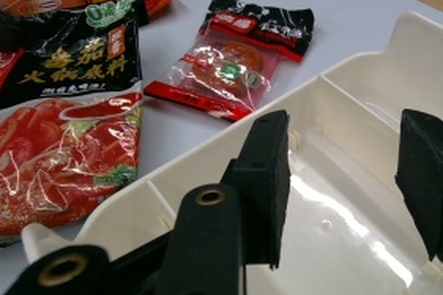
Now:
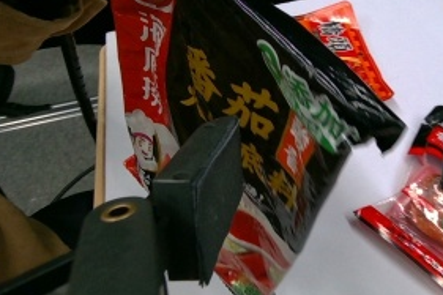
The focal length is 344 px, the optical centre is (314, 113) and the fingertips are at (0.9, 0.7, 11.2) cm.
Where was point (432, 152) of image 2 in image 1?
[213, 27]
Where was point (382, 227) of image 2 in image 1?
[165, 92]
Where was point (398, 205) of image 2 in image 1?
[178, 71]
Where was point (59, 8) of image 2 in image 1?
out of view
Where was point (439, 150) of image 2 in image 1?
[221, 26]
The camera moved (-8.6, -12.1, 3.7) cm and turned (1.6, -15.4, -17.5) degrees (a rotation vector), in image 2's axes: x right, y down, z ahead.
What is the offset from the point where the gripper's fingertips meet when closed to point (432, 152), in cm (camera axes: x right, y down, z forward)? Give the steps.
In image 1: (213, 27)
Lens distortion: small
Without the rotation = (213, 27) rotated by (-1.6, 15.4, 17.5) degrees = (335, 28)
Disparity in y = 28 − 152 = -124 px
Pixels from centre = 28 − 113 = -85 px
Depth = (focal length × move down − pixels from centre × move ahead) ÷ disparity = (344 × (-12.1) − (-85) × 3.7) ÷ (-124) = (-4162.4 − (-314.5)) ÷ (-124) = -3847.9 ÷ (-124) = 31.0 cm
Right of the camera = (x − centre x) × depth ÷ focal length = (432 − 314) × 31.0 ÷ 344 = 10.6 cm
Down from the camera = (y − centre y) × depth ÷ focal length = (152 − 113) × 31.0 ÷ 344 = 3.5 cm
Offset = (right, down, depth) − fingertips = (10.6, 3.5, 31.0) − (0.9, 0.7, 11.2) = (9.7, 2.8, 19.8) cm
Is that point where the fingertips would close? no
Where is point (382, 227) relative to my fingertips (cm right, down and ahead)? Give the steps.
In image 1: (165, 92)
Lens distortion: small
Without the rotation = (165, 92) rotated by (-1.6, 15.4, 17.5) degrees = (275, 75)
Disparity in y = 75 − 227 = -152 px
Pixels from centre = 75 − 113 = -38 px
Depth = (focal length × move down − pixels from centre × move ahead) ÷ disparity = (344 × (-12.1) − (-38) × 3.7) ÷ (-152) = (-4162.4 − (-140.6)) ÷ (-152) = -4021.8 ÷ (-152) = 26.5 cm
Right of the camera = (x − centre x) × depth ÷ focal length = (382 − 314) × 26.5 ÷ 344 = 5.2 cm
Down from the camera = (y − centre y) × depth ÷ focal length = (227 − 113) × 26.5 ÷ 344 = 8.8 cm
Offset = (right, down, depth) − fingertips = (5.2, 8.8, 26.5) − (0.9, 0.7, 11.2) = (4.3, 8.1, 15.3) cm
Is that point where the fingertips would close? no
